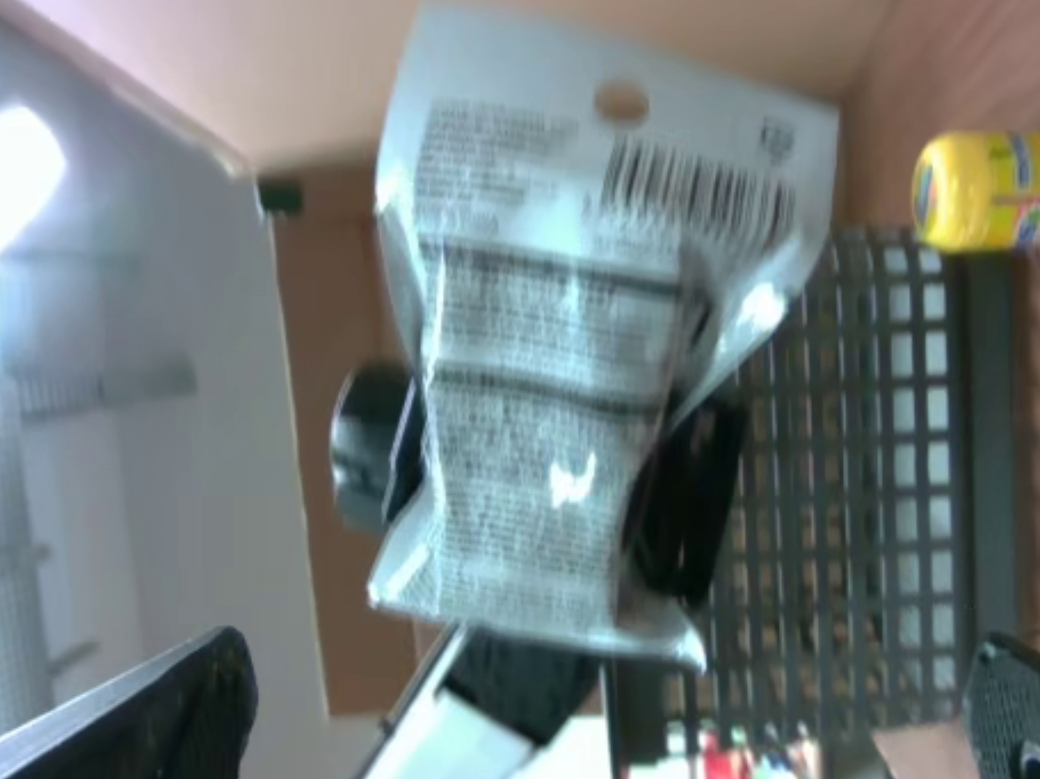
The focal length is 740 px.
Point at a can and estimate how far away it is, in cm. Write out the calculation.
Location: (1011, 188)
Endpoints: (1030, 133), (1034, 242)
Span in pixels = √((1034 − 1030)² + (242 − 133)²) = 109 px
True span ≈ 5.0 cm
Distance from the camera = focal length × true span ÷ span in pixels = 740 × 5.0 ÷ 109 = 33.9 cm
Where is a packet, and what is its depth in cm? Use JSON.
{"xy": [604, 179], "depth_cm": 12.1}
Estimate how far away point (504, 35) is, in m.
0.126
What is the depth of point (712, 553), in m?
0.223
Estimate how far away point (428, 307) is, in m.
0.129
